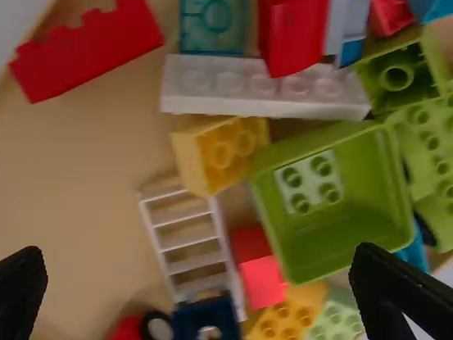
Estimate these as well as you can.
- What's the grasp width for the red toothed brick located at (88, 50) in inches? Just the number.
= 0.9
- Not the pixel distance, the real one: how far is the green box-shaped block located at (337, 201) from the red toothed brick located at (88, 50) in inches? Just the number.
= 5.6
- What's the overall length of the red toothed brick located at (88, 50) in inches? Just the number.
= 2.6
- how far away is the yellow brick located at (215, 156) from the camera in this shot
[inches] Just the number.
= 5.9
